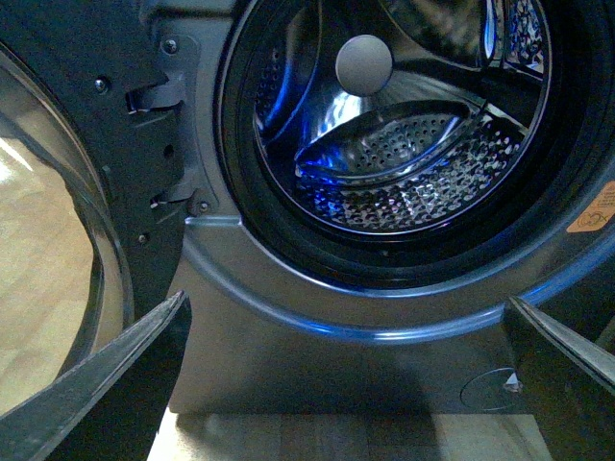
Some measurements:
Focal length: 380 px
<question>Along the viewing direction, how far away is the point at (558,303)?
a. 82.6cm
b. 47.1cm</question>
<answer>b. 47.1cm</answer>
<question>Along the viewing direction, how far away is the point at (234,158)?
a. 65.7cm
b. 21.1cm
c. 37.2cm
d. 115.9cm</question>
<answer>c. 37.2cm</answer>
<question>Along the viewing direction, how far away is the point at (93,403)?
a. 10.3cm
b. 6.3cm
c. 27.4cm
d. 16.8cm</question>
<answer>b. 6.3cm</answer>
<question>Along the viewing direction, how far away is the point at (553,334)?
a. 8.1cm
b. 16.9cm
c. 35.6cm</question>
<answer>a. 8.1cm</answer>
<question>Along the viewing direction, how far away is the point at (169,95)?
a. 54.1cm
b. 31.5cm</question>
<answer>b. 31.5cm</answer>
<question>Along the viewing direction, how far away is the point at (580,182)?
a. 38.7cm
b. 69.4cm
c. 222.9cm
d. 124.3cm</question>
<answer>a. 38.7cm</answer>
<question>What's the distance to the point at (134,279) from the camera position?
a. 14.9cm
b. 32.7cm</question>
<answer>b. 32.7cm</answer>
